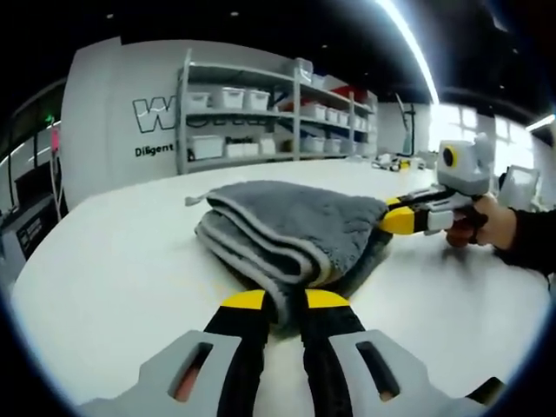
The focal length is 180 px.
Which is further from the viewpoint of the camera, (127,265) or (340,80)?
(340,80)

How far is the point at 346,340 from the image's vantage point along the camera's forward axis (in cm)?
6.0

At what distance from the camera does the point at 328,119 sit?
9.431ft

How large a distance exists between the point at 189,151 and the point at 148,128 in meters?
0.767

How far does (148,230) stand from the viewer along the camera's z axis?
9.50 inches

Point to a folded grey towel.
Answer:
(292, 227)

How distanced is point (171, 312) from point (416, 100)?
271.83 inches

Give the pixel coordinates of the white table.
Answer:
(112, 277)

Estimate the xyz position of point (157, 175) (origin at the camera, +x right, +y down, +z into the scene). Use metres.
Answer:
(-1.675, -0.425, 2.081)

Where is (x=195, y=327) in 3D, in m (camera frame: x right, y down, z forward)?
(-0.062, 0.087, 0.103)

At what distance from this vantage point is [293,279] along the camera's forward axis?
112 mm

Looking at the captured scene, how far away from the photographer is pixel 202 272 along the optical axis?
0.541 feet

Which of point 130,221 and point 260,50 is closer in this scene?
point 130,221

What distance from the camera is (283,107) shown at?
285.7cm

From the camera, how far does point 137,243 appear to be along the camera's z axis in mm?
201

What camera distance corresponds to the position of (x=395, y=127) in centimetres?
466.4

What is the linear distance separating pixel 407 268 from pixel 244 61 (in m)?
3.275

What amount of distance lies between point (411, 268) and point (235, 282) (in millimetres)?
185
